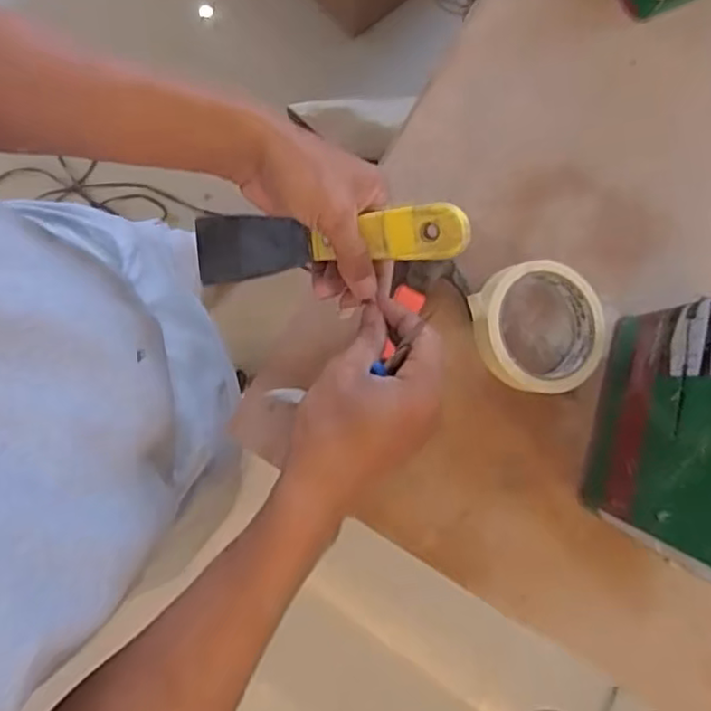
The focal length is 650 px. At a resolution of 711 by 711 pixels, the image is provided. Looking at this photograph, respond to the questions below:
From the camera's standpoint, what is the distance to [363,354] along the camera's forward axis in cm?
39.4

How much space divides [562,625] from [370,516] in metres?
0.153

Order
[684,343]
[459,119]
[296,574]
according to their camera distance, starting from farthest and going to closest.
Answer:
[459,119] → [684,343] → [296,574]

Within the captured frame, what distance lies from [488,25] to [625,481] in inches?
14.59

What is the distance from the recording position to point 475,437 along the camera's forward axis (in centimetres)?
52.8

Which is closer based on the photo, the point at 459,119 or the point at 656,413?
the point at 656,413

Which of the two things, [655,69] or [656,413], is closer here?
[656,413]

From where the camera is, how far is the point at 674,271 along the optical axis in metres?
0.531

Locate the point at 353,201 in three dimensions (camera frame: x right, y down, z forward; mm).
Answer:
(-2, -96, 380)

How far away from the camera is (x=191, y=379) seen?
1.768 ft

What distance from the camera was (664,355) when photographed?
433mm

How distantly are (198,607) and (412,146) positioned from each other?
1.177 feet

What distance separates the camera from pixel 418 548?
1.698 feet

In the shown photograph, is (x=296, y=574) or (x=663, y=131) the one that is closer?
(x=296, y=574)

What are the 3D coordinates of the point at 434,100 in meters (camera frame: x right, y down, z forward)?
(0.067, -0.218, 0.519)

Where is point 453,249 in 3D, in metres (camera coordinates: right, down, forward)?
(0.059, -0.068, 0.390)

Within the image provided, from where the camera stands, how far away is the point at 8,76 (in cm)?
32.9

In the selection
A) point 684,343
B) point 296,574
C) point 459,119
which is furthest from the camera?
point 459,119

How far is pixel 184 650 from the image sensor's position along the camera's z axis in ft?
1.208

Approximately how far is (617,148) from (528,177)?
0.081m

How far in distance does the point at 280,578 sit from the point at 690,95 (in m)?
0.490

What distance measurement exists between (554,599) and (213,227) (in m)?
0.358

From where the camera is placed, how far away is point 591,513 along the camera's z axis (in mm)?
517
